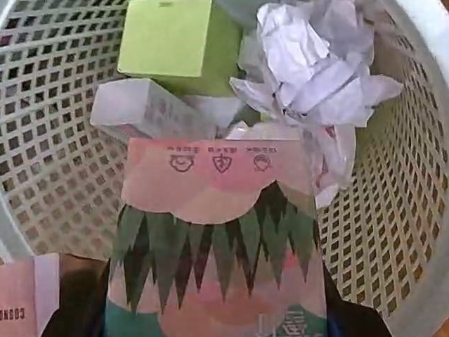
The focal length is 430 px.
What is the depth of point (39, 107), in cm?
24.1
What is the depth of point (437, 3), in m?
0.11
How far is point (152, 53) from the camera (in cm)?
24.8
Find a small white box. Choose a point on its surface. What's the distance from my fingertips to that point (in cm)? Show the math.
Where the fingertips would meet: at (221, 277), depth ≈ 12.9 cm
Small white box: at (133, 107), depth ≈ 26.3 cm
Forward = object depth - fingertip depth = 26.3 - 12.9 = 13.4 cm
Right of the fingertips ≈ -5.3 cm
Down from the fingertips ≈ -6.8 cm
Total distance = √(forward² + right² + down²) = √(13.4² + (-5.3)² + (-6.8)²) = 15.9 cm
